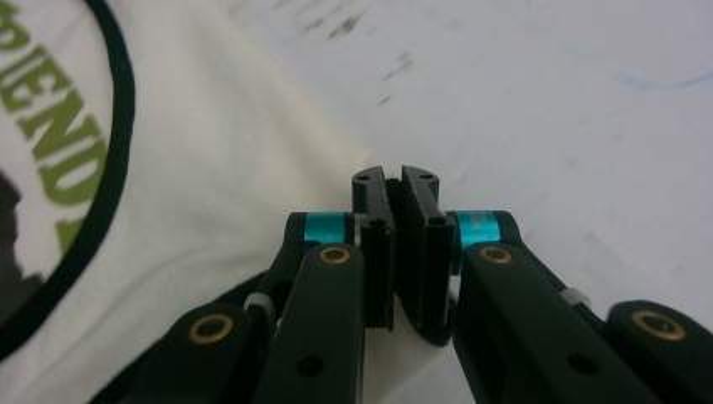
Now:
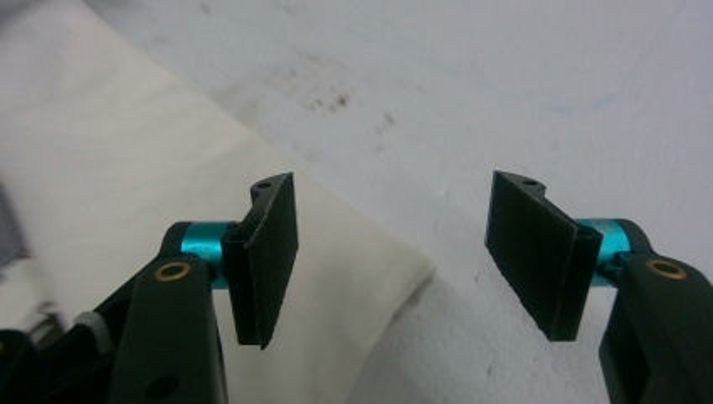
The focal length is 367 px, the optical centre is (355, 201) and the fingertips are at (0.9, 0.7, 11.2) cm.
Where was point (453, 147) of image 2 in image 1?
[481, 113]
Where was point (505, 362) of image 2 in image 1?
out of view
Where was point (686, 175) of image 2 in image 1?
out of view
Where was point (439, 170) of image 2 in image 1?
[457, 143]
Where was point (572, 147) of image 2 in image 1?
[639, 140]
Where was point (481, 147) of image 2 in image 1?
[518, 120]
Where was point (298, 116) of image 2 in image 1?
[287, 38]
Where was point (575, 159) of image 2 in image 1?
[640, 157]
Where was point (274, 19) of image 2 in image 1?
out of view
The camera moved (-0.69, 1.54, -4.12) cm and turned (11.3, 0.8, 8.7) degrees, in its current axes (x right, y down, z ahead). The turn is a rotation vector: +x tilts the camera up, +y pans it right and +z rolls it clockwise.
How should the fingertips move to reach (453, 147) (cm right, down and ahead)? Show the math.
In image 1: (481, 113)
Lens distortion: small
Corrected for the turn = (481, 113) rotated by (-11.3, -0.8, -8.7) degrees = (463, 170)
Disparity in y = 170 - 147 = 23 px
Pixels from centre = 170 - 201 = -31 px
Depth = (focal length * move down - pixels from centre * move ahead) / disparity = (367 * 1.54 - (-31) * (-4.12)) / 23 = (565.18 - 127.72) / 23 = 437.46 / 23 = 19.0 cm
Right of the camera = (x - centre x) * depth / focal length = (453 - 355) * 19.0 / 367 = 5.1 cm
Down from the camera = (y - centre y) * depth / focal length = (147 - 201) * 19.0 / 367 = -2.8 cm
Offset = (right, down, depth) - fingertips = (5.1, -2.8, 19.0) - (0.9, 0.7, 11.2) = (4.2, -3.5, 7.8) cm
Between the fingers? no
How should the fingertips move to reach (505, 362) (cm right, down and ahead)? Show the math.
In image 1: out of view, so can't triangulate
Depth by eye: about 12.5 cm
Right of the camera = (x - centre x) * depth / focal length = (505 - 355) * 12.5 / 367 = 5.1 cm
Down from the camera = (y - centre y) * depth / focal length = (362 - 201) * 12.5 / 367 = 5.5 cm
Offset = (right, down, depth) - fingertips = (5.1, 5.5, 12.5) - (0.9, 0.7, 11.2) = (4.2, 4.8, 1.3) cm
Between the fingers? no
